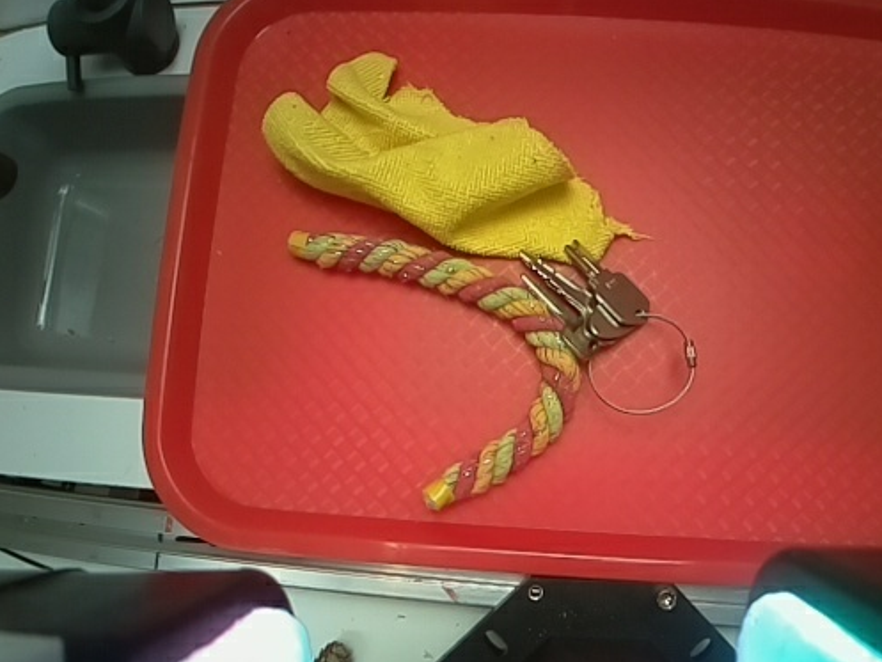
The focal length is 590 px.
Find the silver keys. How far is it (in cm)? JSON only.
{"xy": [598, 300], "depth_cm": 27.4}
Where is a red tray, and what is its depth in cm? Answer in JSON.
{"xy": [819, 228], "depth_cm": 28.3}
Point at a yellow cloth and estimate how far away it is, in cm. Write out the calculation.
Position in the image: (441, 160)
Edge pixels: (288, 92), (612, 242)
Apparent size = sqrt((612 - 288)**2 + (242 - 92)**2) = 357 px
Actual size ~ 16.8 cm
Distance = focal length * actual size / apparent size = 590 * 16.8 / 357 = 27.8 cm
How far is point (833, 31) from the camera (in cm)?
28.7
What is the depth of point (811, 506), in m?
0.27
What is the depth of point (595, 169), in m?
0.29
